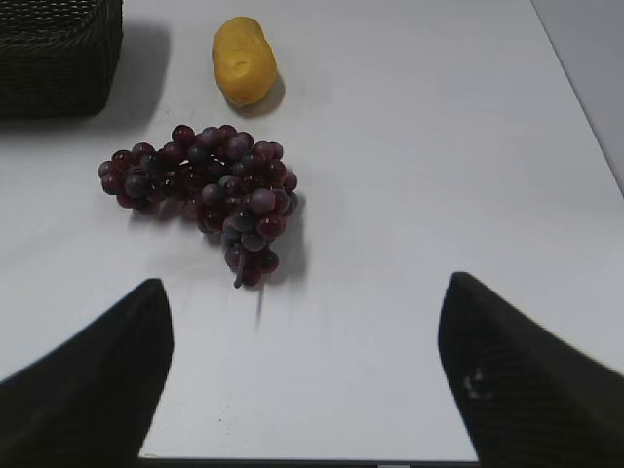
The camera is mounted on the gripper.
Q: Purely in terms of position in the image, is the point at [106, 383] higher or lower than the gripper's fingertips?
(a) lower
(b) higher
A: a
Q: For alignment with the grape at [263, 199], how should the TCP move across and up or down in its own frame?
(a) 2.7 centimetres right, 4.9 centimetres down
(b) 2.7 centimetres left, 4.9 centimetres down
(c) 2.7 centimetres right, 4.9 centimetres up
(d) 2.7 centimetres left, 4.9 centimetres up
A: b
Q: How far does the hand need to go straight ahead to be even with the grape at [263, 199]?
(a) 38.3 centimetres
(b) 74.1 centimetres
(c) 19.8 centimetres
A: c
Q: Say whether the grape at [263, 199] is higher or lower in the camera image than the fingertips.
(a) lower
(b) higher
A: b
